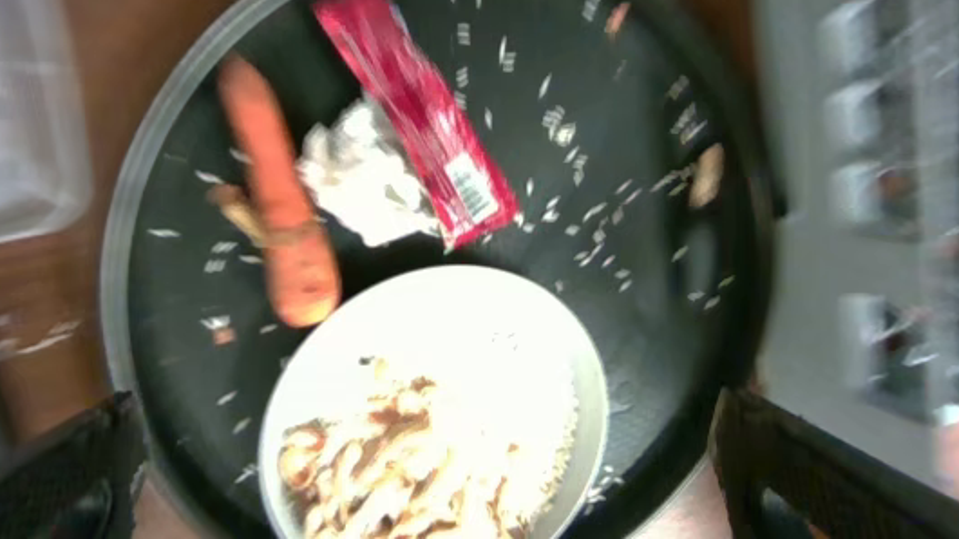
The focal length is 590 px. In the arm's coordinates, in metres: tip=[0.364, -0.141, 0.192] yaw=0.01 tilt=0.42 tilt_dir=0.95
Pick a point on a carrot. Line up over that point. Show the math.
Carrot: pixel (297, 248)
Where the gripper would land: (330, 237)
Error right in the image ≈ -0.016 m
Error up in the image ≈ -0.004 m
Image right, in the arm's axes = (cos(yaw), sin(yaw)) = (cos(0.01), sin(0.01)) = (1.000, 0.010)
Image up, in the arm's axes = (-sin(yaw), cos(yaw)) = (-0.010, 1.000)
Move = error right × image right + error up × image up = -0.016 × (1.000, 0.010) + (-0.004) × (-0.010, 1.000) = (-0.016, -0.004) m
New position = tip + move = (0.364, -0.141) + (-0.016, -0.004) = (0.348, -0.145) m
Distance to move = √((-0.016)² + (-0.004)²) = 0.016 m
Lined up already (within 0.02 m)? 0.016 < 0.02, so yes
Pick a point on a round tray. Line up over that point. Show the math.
Round tray: pixel (668, 293)
Where the gripper would land: (330, 237)
Error right in the image ≈ 0.202 m
Error up in the image ≈ -0.045 m
Image right, in the arm's axes = (cos(yaw), sin(yaw)) = (cos(0.01), sin(0.01)) = (1.000, 0.010)
Image up, in the arm's axes = (-sin(yaw), cos(yaw)) = (-0.010, 1.000)
Move = error right × image right + error up × image up = 0.202 × (1.000, 0.010) + (-0.045) × (-0.010, 1.000) = (0.202, -0.043) m
New position = tip + move = (0.364, -0.141) + (0.202, -0.043) = (0.566, -0.184) m
Distance to move = √(0.202² + (-0.043)²) = 0.207 m
Lined up already (within 0.02 m)? 0.207 ≥ 0.02, so no
